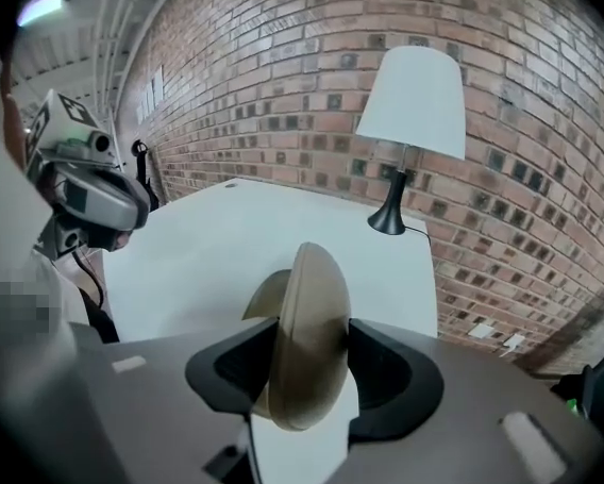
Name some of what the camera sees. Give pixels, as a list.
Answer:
- white-shaded lamp [409,94]

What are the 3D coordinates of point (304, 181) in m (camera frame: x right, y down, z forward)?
(0.008, -0.216, 0.552)

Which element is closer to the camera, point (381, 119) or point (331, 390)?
point (331, 390)

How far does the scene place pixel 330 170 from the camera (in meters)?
0.482

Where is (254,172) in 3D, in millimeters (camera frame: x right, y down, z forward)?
(-209, -301, 661)

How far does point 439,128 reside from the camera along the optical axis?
155 millimetres

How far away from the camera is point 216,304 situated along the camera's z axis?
0.208m

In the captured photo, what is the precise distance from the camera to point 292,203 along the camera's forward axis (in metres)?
0.472

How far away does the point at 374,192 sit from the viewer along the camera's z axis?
44.0cm

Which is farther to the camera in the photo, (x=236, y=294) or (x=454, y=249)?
(x=454, y=249)

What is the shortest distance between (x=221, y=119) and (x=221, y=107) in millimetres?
54

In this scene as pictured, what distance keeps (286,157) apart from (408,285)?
21.36 inches

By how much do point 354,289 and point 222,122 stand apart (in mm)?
858

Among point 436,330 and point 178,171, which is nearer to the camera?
point 436,330

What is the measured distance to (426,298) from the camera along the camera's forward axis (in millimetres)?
200

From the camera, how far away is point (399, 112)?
0.580 ft

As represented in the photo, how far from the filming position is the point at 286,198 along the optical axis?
1.651ft

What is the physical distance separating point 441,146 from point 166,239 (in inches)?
22.53
